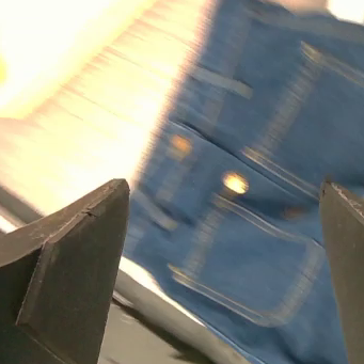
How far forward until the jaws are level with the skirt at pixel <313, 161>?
around 17.6 cm
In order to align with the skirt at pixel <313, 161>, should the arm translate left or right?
right
